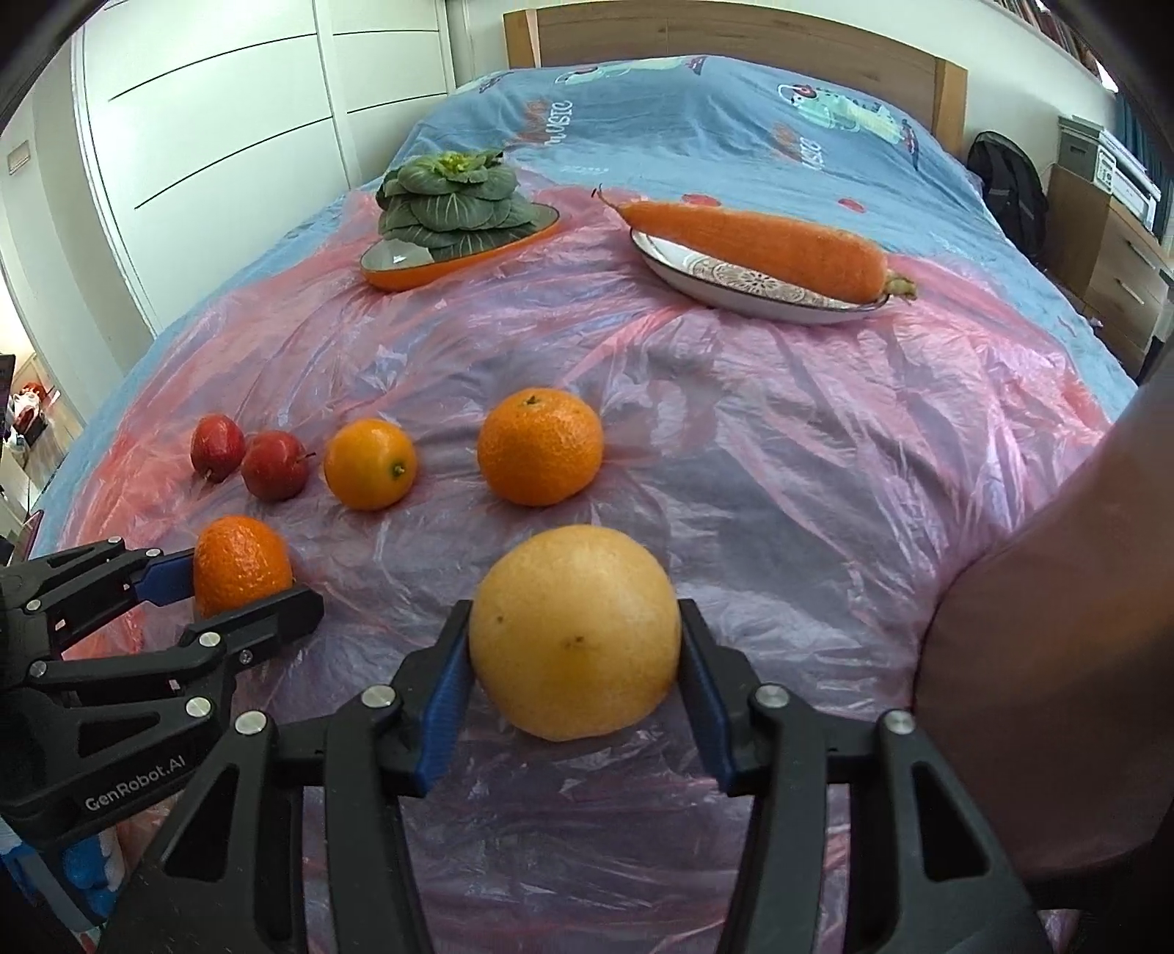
To bring the red fruit at pixel 218,442 toward the carrot, should the gripper drag it rightward in the image?
yes

Does a push to the left in the image carry the carrot away from or toward the yellow fruit at pixel 577,621?
toward

Which direction, right or left as seen in the image, should the yellow fruit at pixel 577,621 be nudged to get it farther from the red fruit at pixel 218,442?
right

